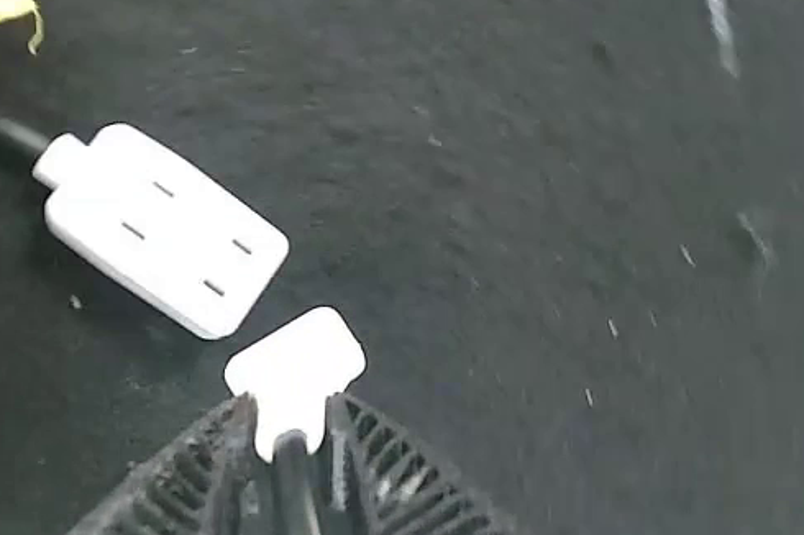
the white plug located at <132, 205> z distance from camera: 17 cm
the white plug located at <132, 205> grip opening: 3 cm
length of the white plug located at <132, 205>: 6 cm
